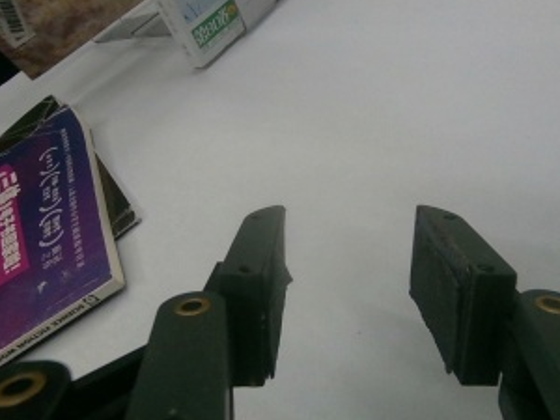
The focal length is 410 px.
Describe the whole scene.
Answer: A dark gripper with two separated jaws reaches over a plain white surface. On the left, a purple book with white and pink markings lies on top of a darker book or similar flat item. Part of a white box with a green label and a brown item with a barcode are visible near the top left.
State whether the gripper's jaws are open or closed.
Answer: The gripper's jaws are open.
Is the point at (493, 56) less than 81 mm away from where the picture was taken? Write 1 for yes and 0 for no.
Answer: 0
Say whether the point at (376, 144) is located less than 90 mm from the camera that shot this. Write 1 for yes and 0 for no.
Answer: 0
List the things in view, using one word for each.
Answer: Gripper, books, box, barcode, label
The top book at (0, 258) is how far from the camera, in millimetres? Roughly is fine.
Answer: Approximately 224 mm
